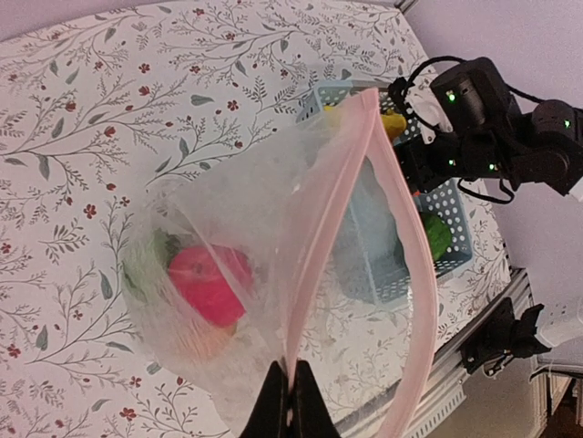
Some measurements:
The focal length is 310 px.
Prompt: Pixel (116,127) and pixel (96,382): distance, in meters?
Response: 0.317m

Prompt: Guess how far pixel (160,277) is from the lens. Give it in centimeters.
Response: 33.2cm

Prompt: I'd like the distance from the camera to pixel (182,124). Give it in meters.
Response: 0.381m

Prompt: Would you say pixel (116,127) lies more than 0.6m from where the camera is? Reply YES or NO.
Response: NO

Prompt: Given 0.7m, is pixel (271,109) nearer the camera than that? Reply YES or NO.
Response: YES

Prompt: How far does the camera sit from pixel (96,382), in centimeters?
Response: 28.1cm

